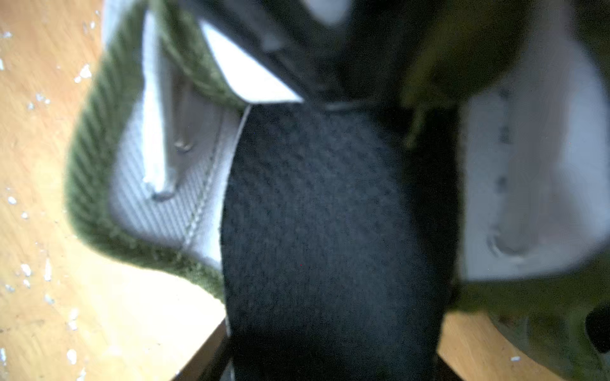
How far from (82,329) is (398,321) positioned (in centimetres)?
22.1

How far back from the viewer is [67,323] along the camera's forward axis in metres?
0.155

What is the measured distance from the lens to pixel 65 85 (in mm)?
151

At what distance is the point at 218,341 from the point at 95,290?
0.494 ft

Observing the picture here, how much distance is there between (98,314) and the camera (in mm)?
156

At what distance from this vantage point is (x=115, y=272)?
6.13 inches

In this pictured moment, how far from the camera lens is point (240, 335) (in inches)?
2.59

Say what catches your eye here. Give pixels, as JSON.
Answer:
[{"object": "black insole", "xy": [330, 214]}]

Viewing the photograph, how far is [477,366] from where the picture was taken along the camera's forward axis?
0.174 m

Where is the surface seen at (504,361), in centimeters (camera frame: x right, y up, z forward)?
(16.2, -13.2, 17.5)

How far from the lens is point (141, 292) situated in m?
0.157

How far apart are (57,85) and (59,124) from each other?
25mm

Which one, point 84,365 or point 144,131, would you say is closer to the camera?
point 144,131

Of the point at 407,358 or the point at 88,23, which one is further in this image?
the point at 88,23

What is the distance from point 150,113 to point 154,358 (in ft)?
0.619

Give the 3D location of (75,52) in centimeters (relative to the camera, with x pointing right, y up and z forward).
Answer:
(-16.4, 9.0, 15.0)

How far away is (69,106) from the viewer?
151 mm
